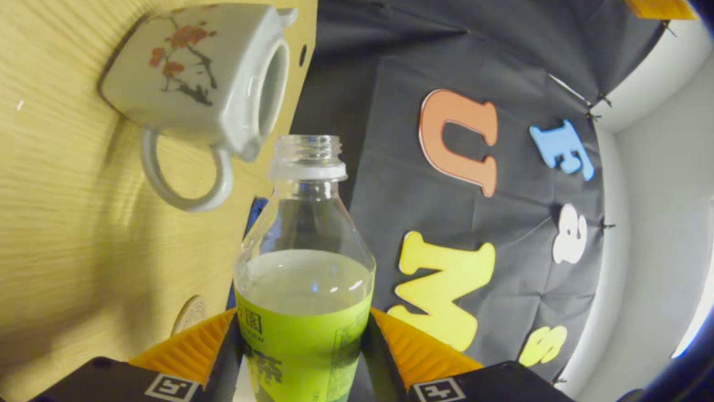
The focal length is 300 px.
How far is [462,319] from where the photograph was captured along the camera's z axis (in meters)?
0.743

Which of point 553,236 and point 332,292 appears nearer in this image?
point 332,292

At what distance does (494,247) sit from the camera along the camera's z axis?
32.19 inches

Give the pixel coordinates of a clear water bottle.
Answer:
(307, 358)

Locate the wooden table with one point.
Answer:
(23, 232)

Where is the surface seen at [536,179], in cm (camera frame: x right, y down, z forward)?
(67.4, -7.6, 93.7)

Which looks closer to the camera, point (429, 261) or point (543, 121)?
point (429, 261)

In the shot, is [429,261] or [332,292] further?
[429,261]

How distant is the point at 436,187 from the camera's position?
795 millimetres

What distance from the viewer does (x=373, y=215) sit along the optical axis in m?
0.725

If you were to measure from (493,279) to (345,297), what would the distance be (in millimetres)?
840

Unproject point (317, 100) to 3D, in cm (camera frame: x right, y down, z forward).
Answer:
(-10.1, -30.6, 74.3)

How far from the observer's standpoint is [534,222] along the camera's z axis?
0.890 m

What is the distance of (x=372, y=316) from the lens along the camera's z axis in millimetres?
134

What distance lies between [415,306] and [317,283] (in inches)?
27.06

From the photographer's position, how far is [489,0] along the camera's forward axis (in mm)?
724

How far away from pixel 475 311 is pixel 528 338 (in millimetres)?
341

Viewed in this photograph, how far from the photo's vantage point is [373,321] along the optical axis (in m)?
0.130

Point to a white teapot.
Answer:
(198, 84)

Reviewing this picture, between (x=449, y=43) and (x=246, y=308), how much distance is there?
1166mm
